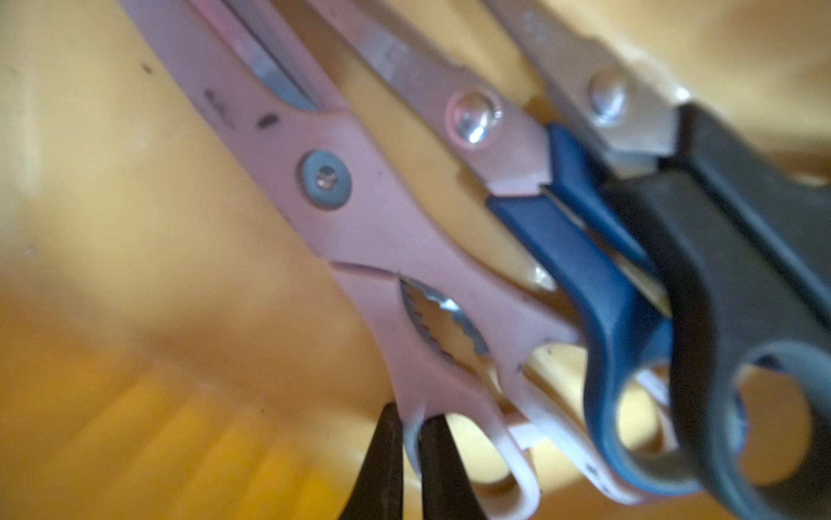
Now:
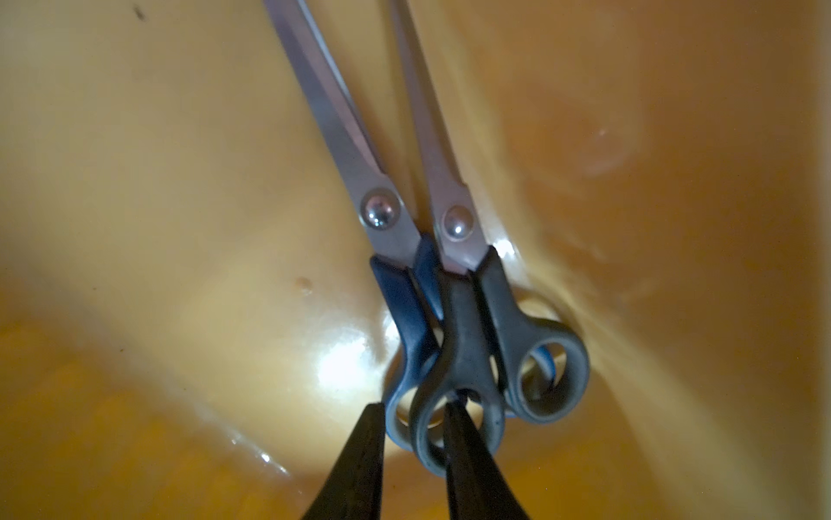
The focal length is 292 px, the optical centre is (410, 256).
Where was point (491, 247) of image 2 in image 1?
moved
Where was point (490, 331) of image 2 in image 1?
moved
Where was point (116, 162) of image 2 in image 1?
out of view
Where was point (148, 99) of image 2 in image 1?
out of view
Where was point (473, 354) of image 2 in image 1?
moved
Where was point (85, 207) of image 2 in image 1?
out of view
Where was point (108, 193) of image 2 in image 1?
out of view
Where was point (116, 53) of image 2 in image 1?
out of view
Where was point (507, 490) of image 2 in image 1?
on the gripper
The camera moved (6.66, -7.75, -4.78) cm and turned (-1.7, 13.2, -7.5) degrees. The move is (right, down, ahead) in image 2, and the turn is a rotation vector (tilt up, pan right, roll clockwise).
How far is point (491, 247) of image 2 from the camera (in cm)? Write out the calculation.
Match in image 1: it moved, so can't triangulate
Depth by eye ≈ 8.8 cm
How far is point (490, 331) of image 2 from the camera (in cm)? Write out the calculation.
Match in image 1: it moved, so can't triangulate
Depth by eye ≈ 9.2 cm
